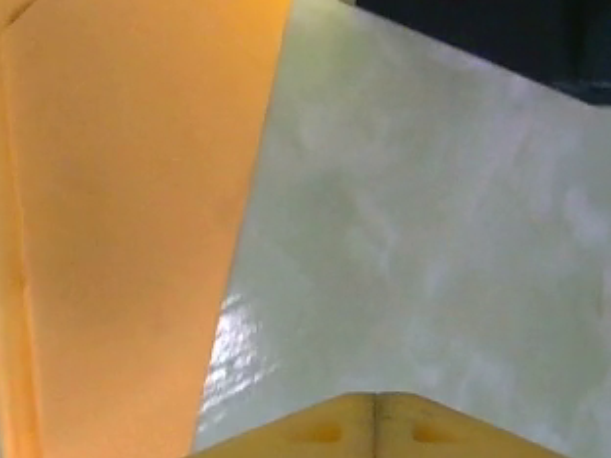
In this image, which is closer: the spot at x=177, y=359 or the spot at x=488, y=380?
The spot at x=177, y=359.
Out of the spot at x=467, y=47 and the spot at x=355, y=89, which one is the farther away?
The spot at x=355, y=89.
Find the distance between the spot at x=363, y=81 and the camera.
16.2 cm.
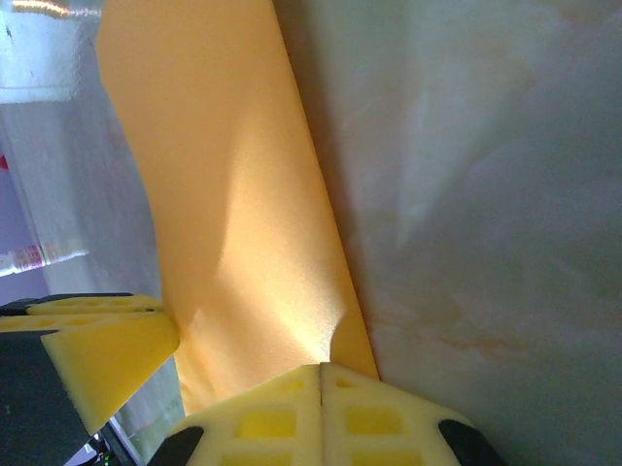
In this image, which is closer: the spot at x=469, y=323 or the spot at x=89, y=225?
The spot at x=469, y=323.
Out of the spot at x=243, y=246 and the spot at x=243, y=448, which one is the farther away?
The spot at x=243, y=246.
Find the distance between the spot at x=120, y=157 and the camera.
16.5 cm.
